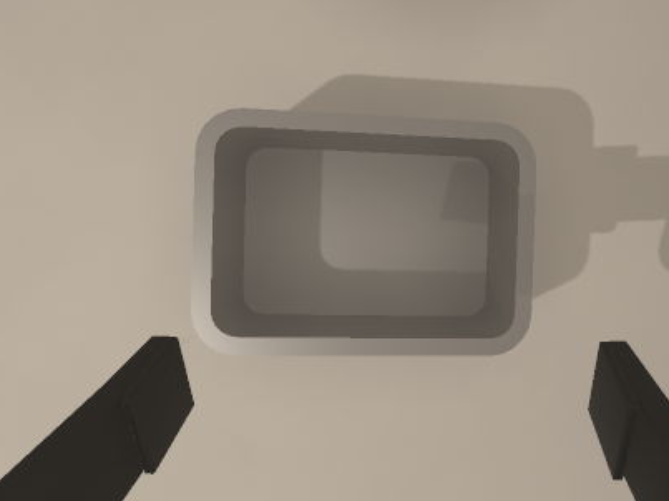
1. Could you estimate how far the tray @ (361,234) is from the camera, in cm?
Roughly 22.8cm.
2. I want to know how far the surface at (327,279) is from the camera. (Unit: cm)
Roughly 23.0cm.
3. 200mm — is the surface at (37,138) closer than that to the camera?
No.
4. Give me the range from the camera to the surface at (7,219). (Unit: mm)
Roughly 241mm.
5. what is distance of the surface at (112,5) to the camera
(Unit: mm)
Roughly 234mm.
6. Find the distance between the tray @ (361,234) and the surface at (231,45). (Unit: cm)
Roughly 9.7cm.
